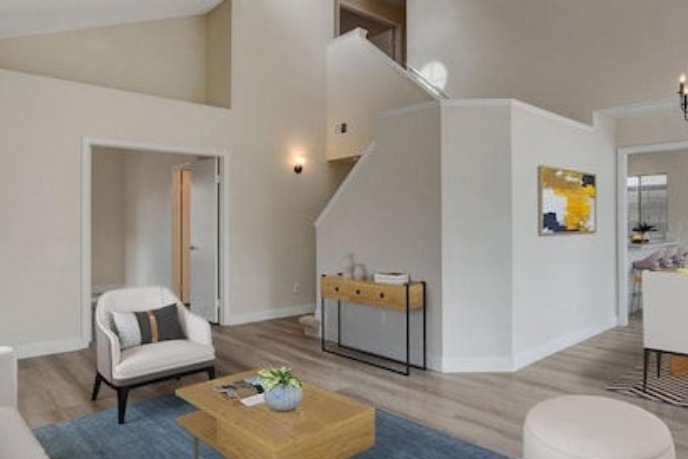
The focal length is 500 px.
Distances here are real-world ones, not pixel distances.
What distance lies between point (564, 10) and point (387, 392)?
15.6 ft

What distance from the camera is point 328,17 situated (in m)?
7.63

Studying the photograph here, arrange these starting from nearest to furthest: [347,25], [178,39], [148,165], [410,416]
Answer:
1. [410,416]
2. [178,39]
3. [148,165]
4. [347,25]

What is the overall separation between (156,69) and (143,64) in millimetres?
164

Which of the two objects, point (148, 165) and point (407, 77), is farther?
point (148, 165)

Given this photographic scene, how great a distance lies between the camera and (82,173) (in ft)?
17.6

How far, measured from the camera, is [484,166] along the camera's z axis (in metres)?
4.24

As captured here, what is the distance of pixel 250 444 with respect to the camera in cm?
220

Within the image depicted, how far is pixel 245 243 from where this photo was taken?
21.5 feet

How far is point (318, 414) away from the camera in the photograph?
94.0 inches

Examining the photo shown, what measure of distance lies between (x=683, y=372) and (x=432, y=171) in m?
2.69

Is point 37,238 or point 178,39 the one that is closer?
point 37,238

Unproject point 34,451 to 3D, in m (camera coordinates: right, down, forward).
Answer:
(-1.24, 0.89, 2.16)

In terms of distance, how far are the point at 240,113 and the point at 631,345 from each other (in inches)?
207

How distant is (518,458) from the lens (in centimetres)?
269

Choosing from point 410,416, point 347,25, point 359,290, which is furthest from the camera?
point 347,25

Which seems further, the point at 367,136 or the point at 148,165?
the point at 148,165

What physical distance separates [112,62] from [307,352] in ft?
12.9

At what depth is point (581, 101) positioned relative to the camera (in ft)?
18.0

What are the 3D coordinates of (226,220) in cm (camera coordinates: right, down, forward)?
(-143, -12, 638)

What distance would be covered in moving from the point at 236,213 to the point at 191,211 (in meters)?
0.84

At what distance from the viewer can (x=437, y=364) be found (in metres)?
4.32

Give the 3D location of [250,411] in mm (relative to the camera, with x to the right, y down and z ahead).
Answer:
(-435, 860, 2446)
